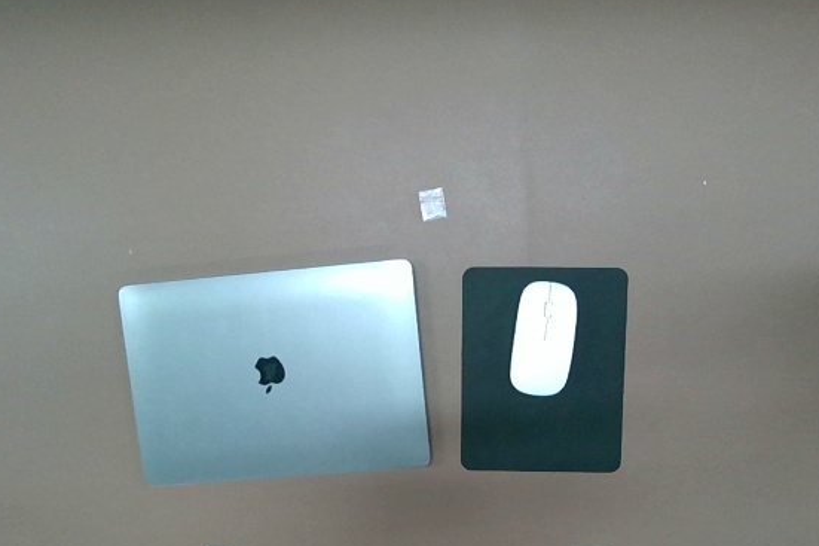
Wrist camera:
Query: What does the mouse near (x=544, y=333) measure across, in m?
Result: 0.059 meters
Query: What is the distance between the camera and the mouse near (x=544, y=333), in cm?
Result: 57.7 centimeters
